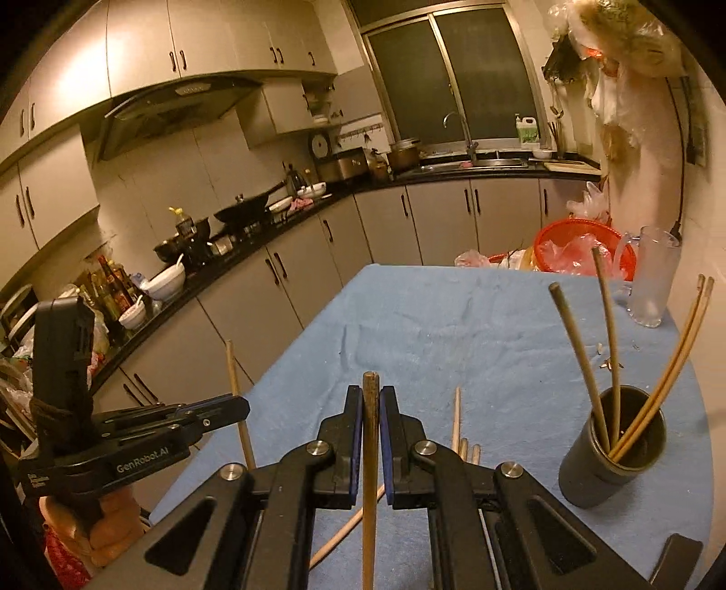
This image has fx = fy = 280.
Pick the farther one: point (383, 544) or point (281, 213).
point (281, 213)

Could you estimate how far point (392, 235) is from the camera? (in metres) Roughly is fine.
1.66

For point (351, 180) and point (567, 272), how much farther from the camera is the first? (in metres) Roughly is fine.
1.02

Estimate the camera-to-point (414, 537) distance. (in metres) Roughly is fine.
0.20

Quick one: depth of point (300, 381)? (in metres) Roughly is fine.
0.41

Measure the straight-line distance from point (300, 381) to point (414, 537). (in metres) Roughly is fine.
0.28

